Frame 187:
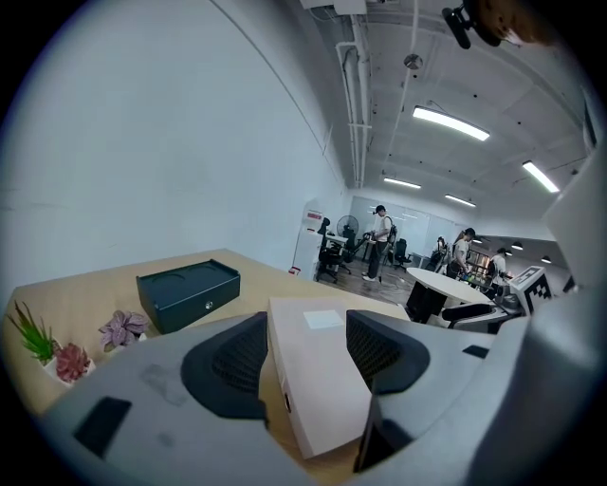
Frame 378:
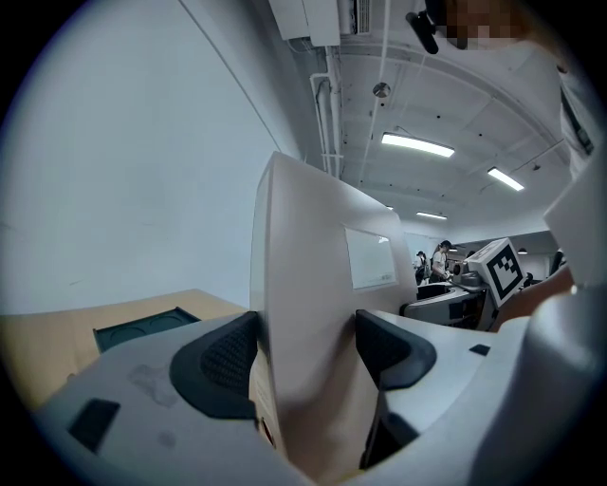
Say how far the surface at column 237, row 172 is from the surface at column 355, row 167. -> 392 cm
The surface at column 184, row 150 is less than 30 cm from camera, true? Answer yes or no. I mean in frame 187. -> no
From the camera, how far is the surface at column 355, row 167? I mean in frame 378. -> 384 cm
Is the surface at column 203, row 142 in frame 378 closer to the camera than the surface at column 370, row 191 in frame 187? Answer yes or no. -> yes
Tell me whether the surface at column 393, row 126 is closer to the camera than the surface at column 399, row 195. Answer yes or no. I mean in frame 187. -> yes
